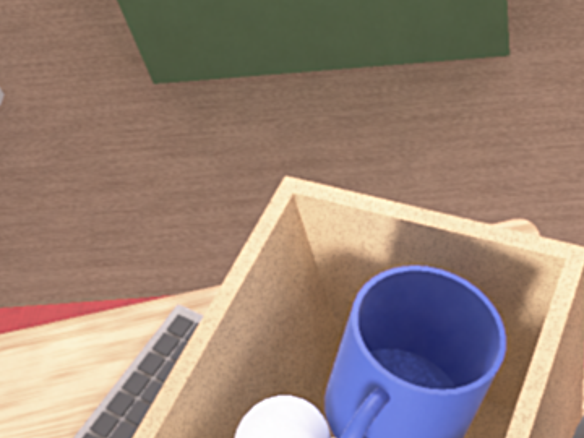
The nearer to the camera, of the point at (146, 109) and the mug near (422, 349), is the mug near (422, 349).
Compared with the point at (369, 383), the point at (31, 42) is farther from the lens by two hundred eleven centimetres.
Measured from the camera, the point at (453, 46) is two hundred twenty-seven centimetres away.
A string stretched from the mug near (422, 349) to the point at (31, 42) would measure two hundred twenty-one centimetres.
The point at (435, 372) is at a depth of sixty-two centimetres.
The point at (78, 103) appears at a camera distance of two hundred forty-seven centimetres.
From the lens, the point at (506, 382) is about seventy-two centimetres away.
